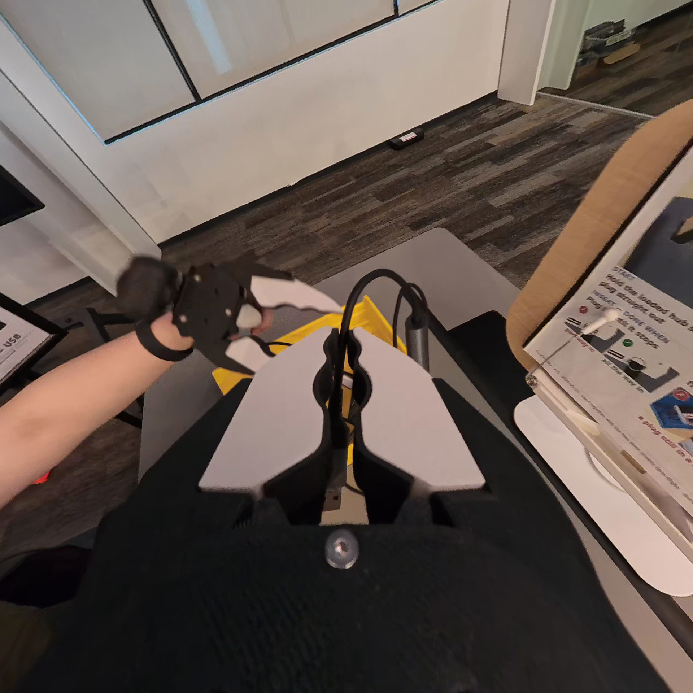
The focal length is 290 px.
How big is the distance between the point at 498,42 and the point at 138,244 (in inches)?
130.01

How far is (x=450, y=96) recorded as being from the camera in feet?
8.36

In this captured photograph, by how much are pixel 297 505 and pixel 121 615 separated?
37 millimetres

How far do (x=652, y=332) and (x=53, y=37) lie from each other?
9.549 feet

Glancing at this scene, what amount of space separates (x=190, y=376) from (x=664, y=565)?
0.74 m

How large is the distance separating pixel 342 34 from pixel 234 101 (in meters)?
0.91

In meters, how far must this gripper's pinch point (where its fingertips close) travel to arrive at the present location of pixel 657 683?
0.13

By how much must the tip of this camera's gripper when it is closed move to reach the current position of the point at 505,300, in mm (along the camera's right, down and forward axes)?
(289, -76, 382)

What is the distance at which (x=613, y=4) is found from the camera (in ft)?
8.20

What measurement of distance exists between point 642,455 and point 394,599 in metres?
0.30

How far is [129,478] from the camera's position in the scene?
4.407 feet

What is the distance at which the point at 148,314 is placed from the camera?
0.652 ft

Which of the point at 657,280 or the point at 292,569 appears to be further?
the point at 657,280

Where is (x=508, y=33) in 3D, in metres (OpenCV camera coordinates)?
(1.306, -2.522, 2.345)

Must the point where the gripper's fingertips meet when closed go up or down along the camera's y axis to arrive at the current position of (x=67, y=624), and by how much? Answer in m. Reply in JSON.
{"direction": "down", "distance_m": 0.050}

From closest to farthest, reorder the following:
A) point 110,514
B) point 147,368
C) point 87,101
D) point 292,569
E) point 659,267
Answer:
1. point 292,569
2. point 659,267
3. point 147,368
4. point 110,514
5. point 87,101

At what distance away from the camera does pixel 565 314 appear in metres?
0.27

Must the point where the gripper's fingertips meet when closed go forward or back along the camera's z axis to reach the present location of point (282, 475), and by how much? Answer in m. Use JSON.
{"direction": "back", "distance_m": 0.079}

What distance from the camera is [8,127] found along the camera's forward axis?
1.60 m

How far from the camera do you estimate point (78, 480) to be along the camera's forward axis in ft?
4.59

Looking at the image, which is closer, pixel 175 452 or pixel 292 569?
pixel 292 569

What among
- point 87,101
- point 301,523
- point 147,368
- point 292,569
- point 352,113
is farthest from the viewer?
point 352,113

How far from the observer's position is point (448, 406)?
85 mm

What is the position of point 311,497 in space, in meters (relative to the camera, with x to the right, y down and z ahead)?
(-0.009, 0.039, 0.076)

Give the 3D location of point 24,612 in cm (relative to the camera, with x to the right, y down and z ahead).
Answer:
(-43.9, 36.3, 39.6)

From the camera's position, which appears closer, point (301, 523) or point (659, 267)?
point (659, 267)

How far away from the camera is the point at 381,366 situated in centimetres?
10.1
